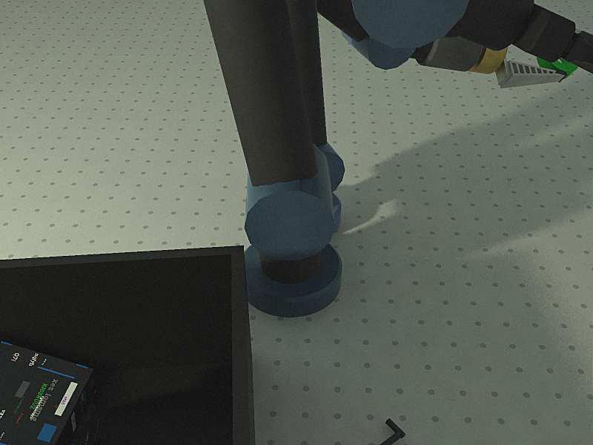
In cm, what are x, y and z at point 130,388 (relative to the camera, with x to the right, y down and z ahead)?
(-18.7, 18.7, 73.3)

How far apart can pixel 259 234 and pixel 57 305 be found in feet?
0.75

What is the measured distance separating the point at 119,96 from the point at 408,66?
0.60 meters

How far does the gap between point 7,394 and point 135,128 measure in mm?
705

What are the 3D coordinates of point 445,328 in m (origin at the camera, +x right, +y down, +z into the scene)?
(0.184, 0.130, 0.804)

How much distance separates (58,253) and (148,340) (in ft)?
0.89

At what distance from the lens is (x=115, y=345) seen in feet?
2.39

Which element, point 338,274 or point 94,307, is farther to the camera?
point 338,274

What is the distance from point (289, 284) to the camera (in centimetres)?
81.6

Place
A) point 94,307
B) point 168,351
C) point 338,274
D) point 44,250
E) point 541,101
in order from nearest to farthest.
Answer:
point 94,307, point 168,351, point 338,274, point 44,250, point 541,101

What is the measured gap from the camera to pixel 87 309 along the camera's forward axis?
689mm

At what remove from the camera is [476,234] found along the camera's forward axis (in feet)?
3.10

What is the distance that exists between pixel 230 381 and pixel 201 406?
4.4 centimetres

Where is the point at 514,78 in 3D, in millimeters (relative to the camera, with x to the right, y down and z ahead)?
(305, -201, 913)

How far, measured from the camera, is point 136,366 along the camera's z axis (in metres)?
0.75

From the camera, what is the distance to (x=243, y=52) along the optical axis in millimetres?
625

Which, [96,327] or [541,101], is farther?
[541,101]

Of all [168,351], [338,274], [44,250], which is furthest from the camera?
[44,250]

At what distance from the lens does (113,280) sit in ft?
2.19

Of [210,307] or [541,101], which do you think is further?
[541,101]

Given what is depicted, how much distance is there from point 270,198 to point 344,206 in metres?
0.30

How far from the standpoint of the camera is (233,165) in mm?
1090

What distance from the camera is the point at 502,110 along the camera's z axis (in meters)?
1.23
